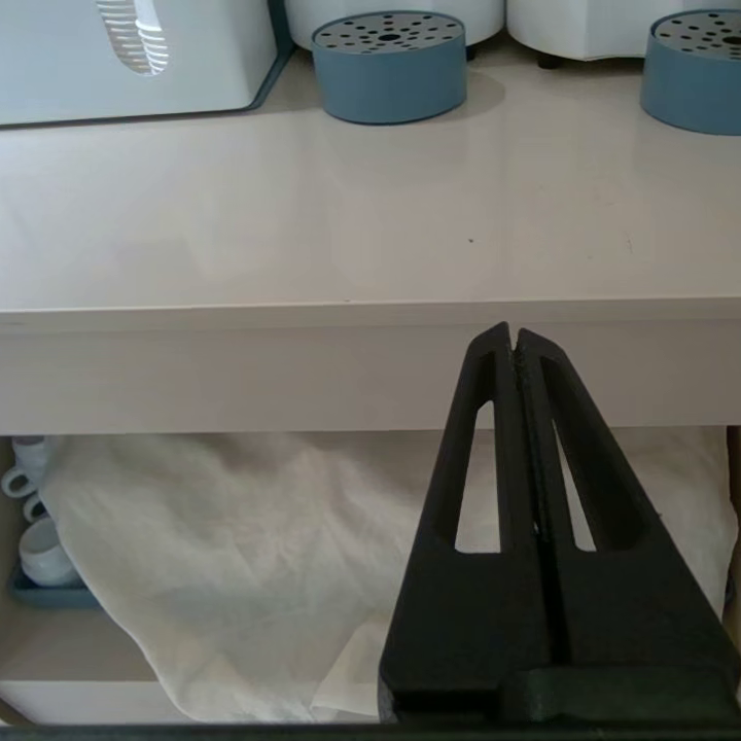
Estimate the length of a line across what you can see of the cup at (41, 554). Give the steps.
True size ≈ 7.3 cm
Edge pixels: (28, 525), (56, 585)
Size in the image = √((56 − 28)² + (585 − 525)²) = 66 px
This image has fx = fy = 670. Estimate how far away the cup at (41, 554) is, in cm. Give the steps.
Distance = focal length × true size ÷ size in the image = 670 × 7.3 ÷ 66 = 74.1 cm
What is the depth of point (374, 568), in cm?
66.1
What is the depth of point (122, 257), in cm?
37.9
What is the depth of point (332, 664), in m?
0.69
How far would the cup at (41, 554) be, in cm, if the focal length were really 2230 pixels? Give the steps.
Distance = focal length × true size ÷ size in the image = 2230 × 7.3 ÷ 66 = 246.7 cm
